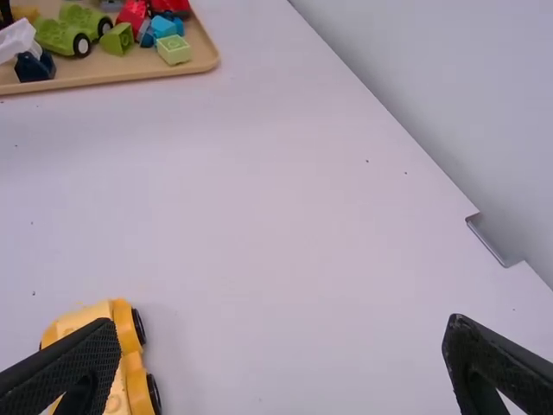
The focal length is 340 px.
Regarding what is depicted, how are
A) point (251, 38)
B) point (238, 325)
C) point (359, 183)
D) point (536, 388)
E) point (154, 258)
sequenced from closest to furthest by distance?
point (536, 388) → point (238, 325) → point (154, 258) → point (359, 183) → point (251, 38)

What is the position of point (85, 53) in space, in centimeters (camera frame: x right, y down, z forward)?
(-24.6, -20.2, 42.8)

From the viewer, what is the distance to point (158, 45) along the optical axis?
17.38 inches

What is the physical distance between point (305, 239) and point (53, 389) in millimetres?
267

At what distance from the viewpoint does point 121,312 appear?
23.0 cm

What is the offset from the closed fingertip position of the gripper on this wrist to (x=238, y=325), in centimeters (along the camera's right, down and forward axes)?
(-3.1, 5.6, 17.4)

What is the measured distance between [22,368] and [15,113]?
15.75 inches

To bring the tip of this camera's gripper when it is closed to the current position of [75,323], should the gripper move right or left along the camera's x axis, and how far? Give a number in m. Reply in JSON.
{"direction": "left", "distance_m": 0.130}

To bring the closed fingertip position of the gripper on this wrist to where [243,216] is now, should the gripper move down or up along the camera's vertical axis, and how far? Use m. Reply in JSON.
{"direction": "up", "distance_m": 0.030}

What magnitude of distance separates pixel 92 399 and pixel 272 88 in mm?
434

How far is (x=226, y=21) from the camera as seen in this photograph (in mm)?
547

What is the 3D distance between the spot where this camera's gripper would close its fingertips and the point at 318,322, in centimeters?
19.7

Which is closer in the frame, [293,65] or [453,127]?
[453,127]

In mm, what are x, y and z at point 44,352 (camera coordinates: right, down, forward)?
(-50, 30, 71)

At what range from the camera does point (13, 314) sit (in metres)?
0.25

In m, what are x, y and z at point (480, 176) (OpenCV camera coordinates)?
(0.242, -0.041, 0.400)

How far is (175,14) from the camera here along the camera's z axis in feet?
1.61

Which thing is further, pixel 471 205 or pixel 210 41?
pixel 210 41

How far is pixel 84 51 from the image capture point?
1.397 ft

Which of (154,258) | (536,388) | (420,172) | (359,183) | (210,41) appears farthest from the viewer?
(210,41)

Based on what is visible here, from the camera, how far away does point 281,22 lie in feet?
1.89

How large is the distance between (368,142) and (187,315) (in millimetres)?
298

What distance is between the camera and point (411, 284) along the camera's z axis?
0.32 meters

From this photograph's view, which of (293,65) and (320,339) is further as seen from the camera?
(293,65)

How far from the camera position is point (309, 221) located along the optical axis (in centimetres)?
33.9

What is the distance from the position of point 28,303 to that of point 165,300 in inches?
3.96

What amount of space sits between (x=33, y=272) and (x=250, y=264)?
17.4cm
